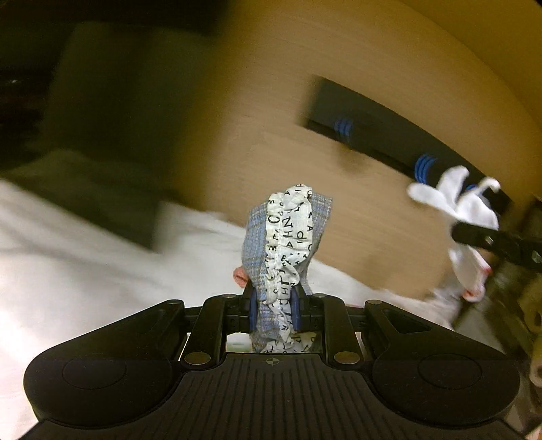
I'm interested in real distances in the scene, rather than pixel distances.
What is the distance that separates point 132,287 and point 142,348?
0.329 metres

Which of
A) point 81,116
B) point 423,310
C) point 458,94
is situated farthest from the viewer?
point 423,310

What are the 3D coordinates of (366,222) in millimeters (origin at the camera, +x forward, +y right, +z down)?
(429, 167, -10)

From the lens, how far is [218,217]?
0.435m

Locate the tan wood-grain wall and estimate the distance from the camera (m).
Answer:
[264, 111], 0.367 m

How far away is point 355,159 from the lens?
38.8cm

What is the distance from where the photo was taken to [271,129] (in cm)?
37.7

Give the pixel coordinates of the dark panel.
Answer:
(101, 84)

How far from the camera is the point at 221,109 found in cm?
36.7

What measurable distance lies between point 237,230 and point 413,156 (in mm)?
324

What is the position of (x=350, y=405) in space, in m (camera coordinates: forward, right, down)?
(0.043, 0.017, 0.038)

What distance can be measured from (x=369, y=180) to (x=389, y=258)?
16.2 cm

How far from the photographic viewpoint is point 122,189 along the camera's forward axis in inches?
11.61

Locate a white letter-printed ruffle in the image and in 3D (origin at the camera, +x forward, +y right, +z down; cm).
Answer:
(288, 237), at (12.6, 0.8, 0.5)

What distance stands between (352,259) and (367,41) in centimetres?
38.9

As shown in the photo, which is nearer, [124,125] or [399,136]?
[124,125]

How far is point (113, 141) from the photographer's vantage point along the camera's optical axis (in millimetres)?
283

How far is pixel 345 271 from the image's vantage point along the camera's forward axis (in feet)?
1.536

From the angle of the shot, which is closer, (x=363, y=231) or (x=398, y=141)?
(x=398, y=141)

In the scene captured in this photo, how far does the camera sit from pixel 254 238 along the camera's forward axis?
131 mm
